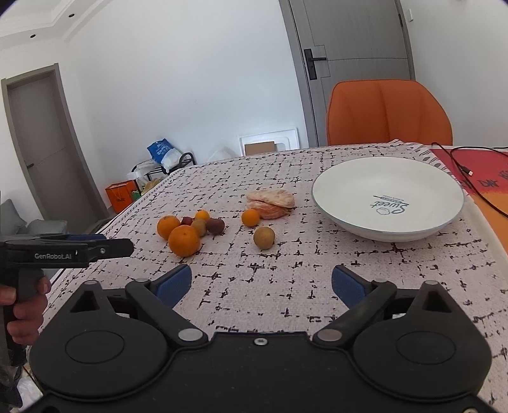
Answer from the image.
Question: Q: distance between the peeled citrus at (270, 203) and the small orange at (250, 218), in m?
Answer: Approximately 0.035 m.

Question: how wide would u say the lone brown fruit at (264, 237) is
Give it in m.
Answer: 0.026 m, roughly.

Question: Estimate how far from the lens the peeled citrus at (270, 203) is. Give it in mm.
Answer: Close to 331 mm.

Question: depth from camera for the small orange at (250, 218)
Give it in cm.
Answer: About 32.2 cm.

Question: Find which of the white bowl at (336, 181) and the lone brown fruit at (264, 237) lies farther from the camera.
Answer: The farther one is the white bowl.

